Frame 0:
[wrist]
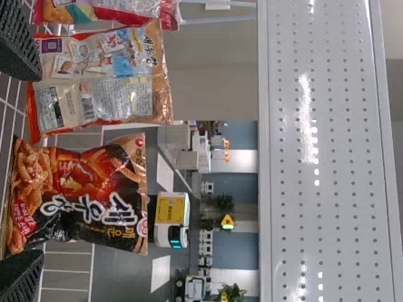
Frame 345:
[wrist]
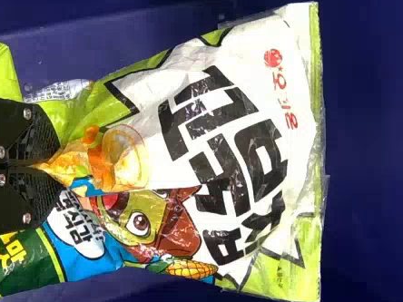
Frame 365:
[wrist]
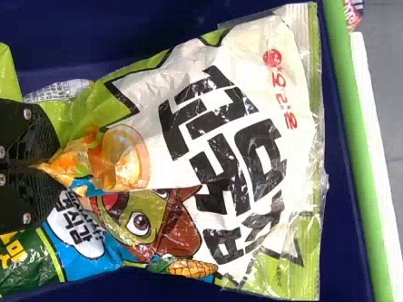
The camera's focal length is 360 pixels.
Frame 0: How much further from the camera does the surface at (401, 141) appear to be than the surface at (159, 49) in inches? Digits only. 73.5
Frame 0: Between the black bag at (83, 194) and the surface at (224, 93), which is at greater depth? surface at (224, 93)
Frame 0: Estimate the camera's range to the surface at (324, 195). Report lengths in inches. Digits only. 20.6
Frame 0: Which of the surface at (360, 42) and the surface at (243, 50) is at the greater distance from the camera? surface at (243, 50)
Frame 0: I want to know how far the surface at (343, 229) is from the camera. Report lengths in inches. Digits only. 20.1
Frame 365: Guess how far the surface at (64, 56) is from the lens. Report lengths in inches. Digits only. 11.5
